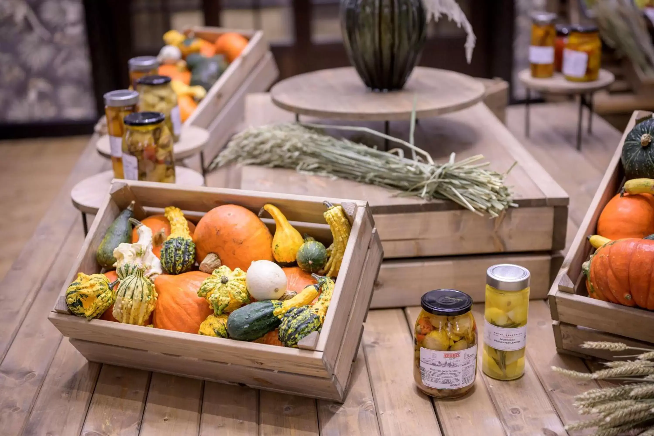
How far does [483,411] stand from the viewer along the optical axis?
1.62 metres

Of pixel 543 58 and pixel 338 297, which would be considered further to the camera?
pixel 543 58

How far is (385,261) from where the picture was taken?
2111mm

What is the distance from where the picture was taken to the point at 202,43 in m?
3.63

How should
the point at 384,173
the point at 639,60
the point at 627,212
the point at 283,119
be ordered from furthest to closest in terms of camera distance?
the point at 639,60 → the point at 283,119 → the point at 384,173 → the point at 627,212

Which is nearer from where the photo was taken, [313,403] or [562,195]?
[313,403]

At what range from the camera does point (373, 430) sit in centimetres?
158

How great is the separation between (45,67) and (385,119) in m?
2.86

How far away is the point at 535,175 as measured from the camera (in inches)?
88.0

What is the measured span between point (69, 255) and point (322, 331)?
1.41 m

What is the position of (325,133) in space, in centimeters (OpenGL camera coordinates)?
(-1, 32, -272)

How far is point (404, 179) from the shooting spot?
2.14 meters

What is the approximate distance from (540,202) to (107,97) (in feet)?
4.29

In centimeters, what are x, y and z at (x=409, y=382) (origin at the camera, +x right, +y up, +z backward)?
(20, -40, -175)

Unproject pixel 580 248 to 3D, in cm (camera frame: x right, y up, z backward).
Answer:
(63, -8, -178)

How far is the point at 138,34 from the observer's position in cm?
453

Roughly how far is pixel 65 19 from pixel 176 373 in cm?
326

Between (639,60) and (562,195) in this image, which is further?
(639,60)

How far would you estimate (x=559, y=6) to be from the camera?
4379 mm

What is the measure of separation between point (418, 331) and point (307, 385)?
27cm

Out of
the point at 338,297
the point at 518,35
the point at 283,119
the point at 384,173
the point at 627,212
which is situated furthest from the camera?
the point at 518,35

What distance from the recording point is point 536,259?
6.89 ft

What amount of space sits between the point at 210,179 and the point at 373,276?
1.34 metres
